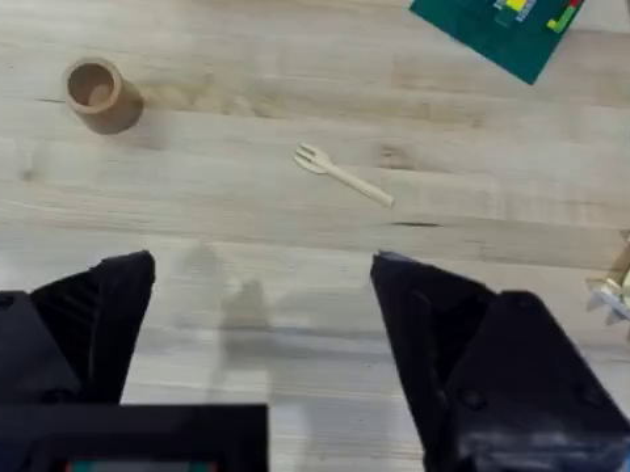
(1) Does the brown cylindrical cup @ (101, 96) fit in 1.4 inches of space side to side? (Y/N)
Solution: N
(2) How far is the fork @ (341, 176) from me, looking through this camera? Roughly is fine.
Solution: 50 centimeters
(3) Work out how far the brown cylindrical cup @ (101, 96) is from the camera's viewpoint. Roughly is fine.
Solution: 49 centimeters
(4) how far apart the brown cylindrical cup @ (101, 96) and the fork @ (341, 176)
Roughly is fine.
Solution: 26 centimeters
